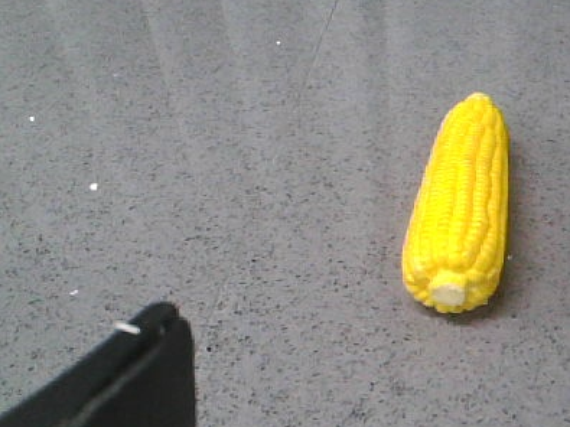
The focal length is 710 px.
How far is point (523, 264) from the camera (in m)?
0.387
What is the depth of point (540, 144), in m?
0.478
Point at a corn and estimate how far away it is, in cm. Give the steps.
Pixel: (456, 231)
Edges: (419, 193), (506, 212)
Size in pixels = √((506 - 419)² + (212 - 193)²) = 89 px
Actual size ≈ 4.7 cm
Distance = focal length × actual size / size in pixels = 710 × 4.7 / 89 = 37.5 cm
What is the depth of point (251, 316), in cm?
36.5
